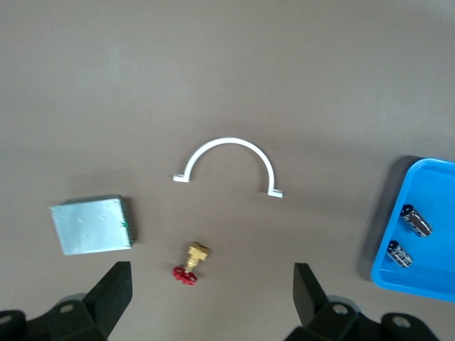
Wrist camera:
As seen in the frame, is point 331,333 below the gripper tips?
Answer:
yes
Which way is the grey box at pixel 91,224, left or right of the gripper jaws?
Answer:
left
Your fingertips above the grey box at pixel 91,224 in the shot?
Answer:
no
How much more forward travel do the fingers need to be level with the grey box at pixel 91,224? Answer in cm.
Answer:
about 33.5 cm
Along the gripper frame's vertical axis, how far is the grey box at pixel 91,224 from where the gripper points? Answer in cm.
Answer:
6.1 cm down
